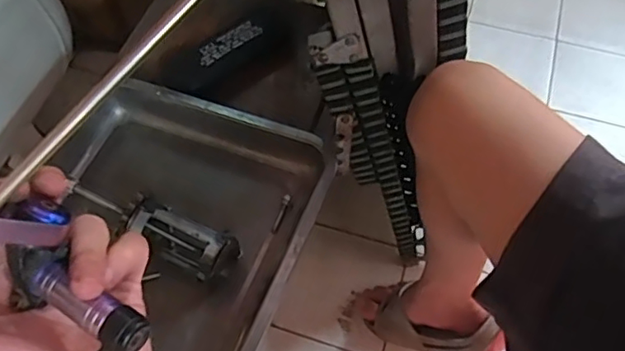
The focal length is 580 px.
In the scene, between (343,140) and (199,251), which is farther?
(343,140)

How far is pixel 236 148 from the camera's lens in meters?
0.626

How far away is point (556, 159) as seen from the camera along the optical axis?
0.434m

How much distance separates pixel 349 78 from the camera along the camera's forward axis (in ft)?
1.855

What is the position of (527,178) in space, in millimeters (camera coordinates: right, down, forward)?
(163, 2, 437)

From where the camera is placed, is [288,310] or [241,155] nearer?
[241,155]

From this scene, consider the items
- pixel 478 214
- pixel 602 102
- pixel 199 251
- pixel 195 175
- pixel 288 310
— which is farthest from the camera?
pixel 602 102

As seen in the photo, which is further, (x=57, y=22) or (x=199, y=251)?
(x=57, y=22)

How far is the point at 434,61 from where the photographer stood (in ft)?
1.781

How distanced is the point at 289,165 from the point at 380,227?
0.459 m

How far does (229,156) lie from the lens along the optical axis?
24.72 inches

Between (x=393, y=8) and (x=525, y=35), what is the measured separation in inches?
33.99

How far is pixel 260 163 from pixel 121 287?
12.71 inches

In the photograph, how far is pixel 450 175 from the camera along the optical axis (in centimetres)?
48.3

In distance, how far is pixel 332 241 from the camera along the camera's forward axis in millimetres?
1014

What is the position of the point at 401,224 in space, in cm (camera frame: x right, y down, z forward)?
(13.3, 7.3, 85.4)

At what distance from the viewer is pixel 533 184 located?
43.5cm

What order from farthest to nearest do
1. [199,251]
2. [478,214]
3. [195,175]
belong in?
[195,175]
[199,251]
[478,214]

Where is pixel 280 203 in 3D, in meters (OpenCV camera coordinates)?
(-0.032, 0.029, 0.589)

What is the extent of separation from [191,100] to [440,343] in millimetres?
489

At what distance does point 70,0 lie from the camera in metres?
1.129

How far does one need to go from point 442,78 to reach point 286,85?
10.42 inches

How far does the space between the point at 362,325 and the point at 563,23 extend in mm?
799
